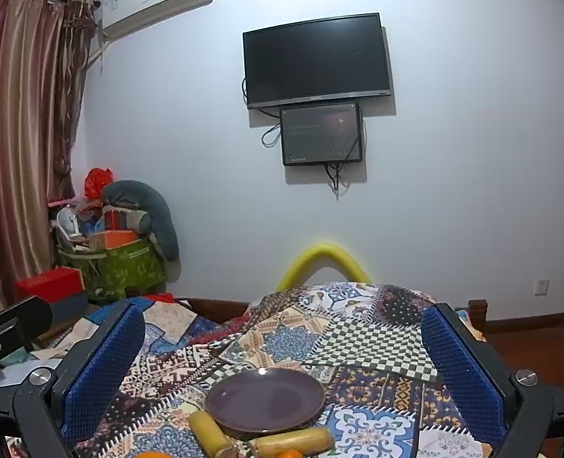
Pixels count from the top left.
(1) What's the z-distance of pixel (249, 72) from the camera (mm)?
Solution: 1560
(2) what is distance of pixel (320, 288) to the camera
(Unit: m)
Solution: 0.892
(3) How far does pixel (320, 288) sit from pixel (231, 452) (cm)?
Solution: 58.7
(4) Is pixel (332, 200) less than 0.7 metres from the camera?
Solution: No
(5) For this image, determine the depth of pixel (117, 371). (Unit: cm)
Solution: 9.0
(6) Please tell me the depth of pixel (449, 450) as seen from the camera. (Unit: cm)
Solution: 32.9
